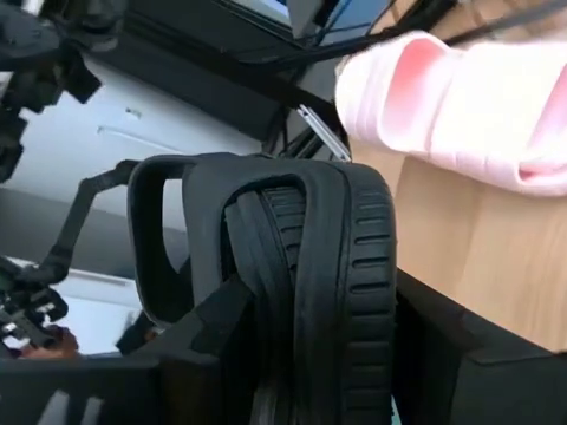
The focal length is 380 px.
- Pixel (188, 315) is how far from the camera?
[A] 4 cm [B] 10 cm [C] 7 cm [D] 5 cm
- C
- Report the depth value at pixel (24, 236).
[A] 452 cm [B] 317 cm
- B
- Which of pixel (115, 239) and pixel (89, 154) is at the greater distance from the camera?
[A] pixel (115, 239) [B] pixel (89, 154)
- A
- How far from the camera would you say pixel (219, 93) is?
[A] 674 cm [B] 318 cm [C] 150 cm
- B
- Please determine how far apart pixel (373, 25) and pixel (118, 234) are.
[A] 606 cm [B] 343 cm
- B
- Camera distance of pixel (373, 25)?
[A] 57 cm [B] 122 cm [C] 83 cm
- C
